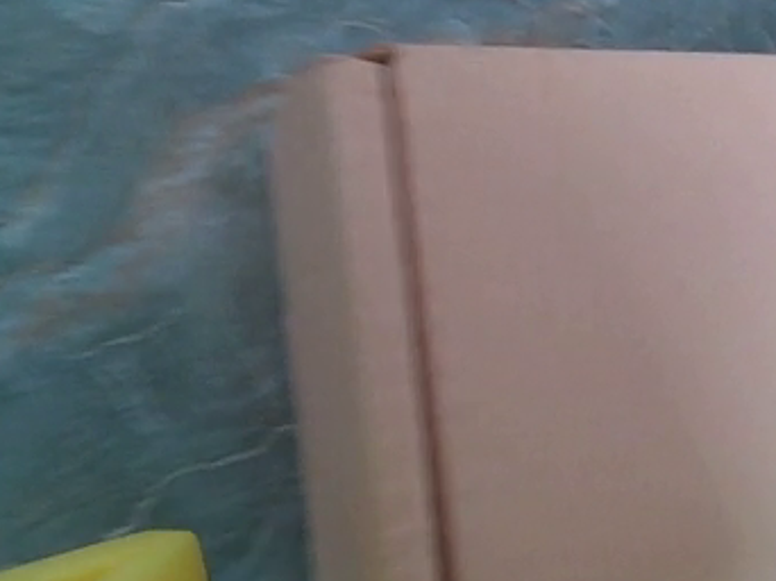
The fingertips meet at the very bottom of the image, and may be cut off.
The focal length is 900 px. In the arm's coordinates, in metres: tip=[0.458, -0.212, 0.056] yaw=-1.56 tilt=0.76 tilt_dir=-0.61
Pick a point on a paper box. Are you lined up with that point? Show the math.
Paper box: at (747, 380)
Where the gripper would land if lowered straight down: (519, 575)
Gap right in the image ≈ 0.029 m
Gap up in the image ≈ 0.020 m
Image right, in the arm's axes = (cos(yaw), sin(yaw)) = (cos(-1.56), sin(-1.56)) = (0.011, -1.000)
Image up, in the arm's axes = (-sin(yaw), cos(yaw)) = (1.000, 0.011)
Move = gap right · image right + gap up · image up = 0.029 · (0.011, -1.000) + 0.020 · (1.000, 0.011) = (0.020, -0.029) m
Target = tip + move = (0.458, -0.212) + (0.020, -0.029) = (0.478, -0.241) m
Length of the move = √(0.020² + (-0.029)²) = 0.035 m
Lined up (within 0.02 m)? 0.035 ≥ 0.02, so no
